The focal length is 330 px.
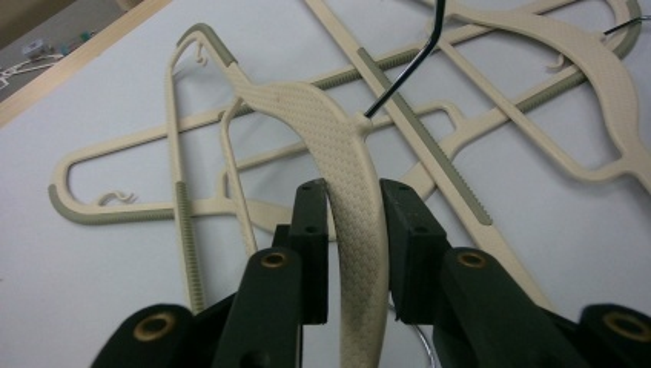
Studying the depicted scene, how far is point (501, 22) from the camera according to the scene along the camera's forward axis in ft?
0.725

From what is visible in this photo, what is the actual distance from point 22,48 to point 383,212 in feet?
8.087

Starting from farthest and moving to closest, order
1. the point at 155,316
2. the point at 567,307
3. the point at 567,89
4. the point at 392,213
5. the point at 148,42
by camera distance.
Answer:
the point at 148,42, the point at 567,89, the point at 567,307, the point at 392,213, the point at 155,316

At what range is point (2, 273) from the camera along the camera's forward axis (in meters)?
0.215

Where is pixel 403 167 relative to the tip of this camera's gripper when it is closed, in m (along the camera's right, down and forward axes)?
(0.035, -0.017, 0.077)

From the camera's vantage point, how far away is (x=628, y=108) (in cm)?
17.1

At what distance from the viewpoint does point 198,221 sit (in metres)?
0.202

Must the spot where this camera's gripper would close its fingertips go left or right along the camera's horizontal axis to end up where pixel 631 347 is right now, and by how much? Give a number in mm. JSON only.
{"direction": "right", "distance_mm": 38}

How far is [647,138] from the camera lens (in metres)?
0.171

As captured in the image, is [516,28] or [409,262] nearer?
[409,262]

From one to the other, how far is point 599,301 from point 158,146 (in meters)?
0.271

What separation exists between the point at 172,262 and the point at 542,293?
0.619 ft

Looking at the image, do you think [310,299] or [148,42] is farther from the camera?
[148,42]

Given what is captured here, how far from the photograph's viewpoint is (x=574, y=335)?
0.194ft

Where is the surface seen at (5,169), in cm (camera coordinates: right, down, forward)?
(-26.0, -1.2, 26.9)

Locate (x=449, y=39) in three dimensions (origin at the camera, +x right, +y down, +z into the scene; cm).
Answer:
(8.6, -10.1, 23.0)

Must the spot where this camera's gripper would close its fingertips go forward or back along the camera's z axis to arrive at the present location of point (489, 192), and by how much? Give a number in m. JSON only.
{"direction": "forward", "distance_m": 0.059}

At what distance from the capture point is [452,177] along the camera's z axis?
176 millimetres

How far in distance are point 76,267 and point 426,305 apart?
22.0 centimetres

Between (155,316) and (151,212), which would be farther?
(151,212)

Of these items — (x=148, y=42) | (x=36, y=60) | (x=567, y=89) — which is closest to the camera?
(x=567, y=89)

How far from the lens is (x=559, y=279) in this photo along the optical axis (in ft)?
0.480

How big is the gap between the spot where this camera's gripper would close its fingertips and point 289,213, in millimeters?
81

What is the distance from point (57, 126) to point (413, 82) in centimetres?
29.6

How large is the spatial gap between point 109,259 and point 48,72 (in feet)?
1.033

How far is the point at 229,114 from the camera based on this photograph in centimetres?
23.8

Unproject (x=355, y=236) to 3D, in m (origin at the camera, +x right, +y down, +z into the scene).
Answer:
(0.009, 0.015, 0.096)
